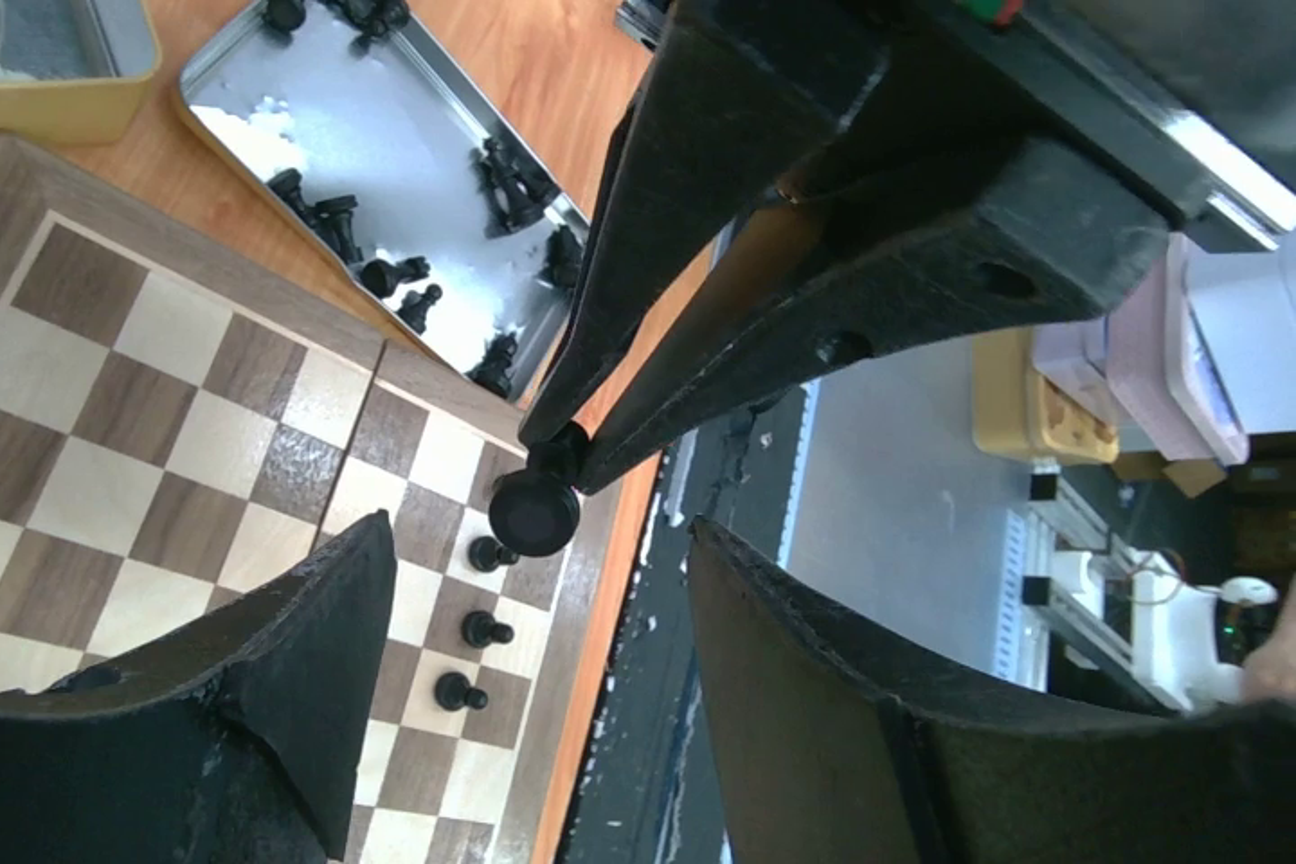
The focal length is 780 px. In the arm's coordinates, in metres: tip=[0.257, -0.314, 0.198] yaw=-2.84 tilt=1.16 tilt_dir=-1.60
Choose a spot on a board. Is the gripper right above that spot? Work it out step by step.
Board: at (116, 422)
Spot straight below the gripper: (517, 531)
Offset right in the picture ≈ -0.052 m
Offset up in the picture ≈ 0.037 m
Picture right, in the arm's axes = (cos(yaw), sin(yaw)) = (cos(-2.84), sin(-2.84)) = (-0.955, -0.297)
Picture up, in the arm's axes = (-sin(yaw), cos(yaw)) = (0.297, -0.955)
Move = offset right × picture right + offset up × picture up = -0.052 × (-0.955, -0.297) + 0.037 × (0.297, -0.955) = (0.061, -0.020) m
New position = tip + move = (0.257, -0.314) + (0.061, -0.020) = (0.318, -0.334) m
Length of the move = √(0.061² + (-0.020)²) = 0.064 m
Lined up (within 0.02 m)? 0.064 ≥ 0.02, so no
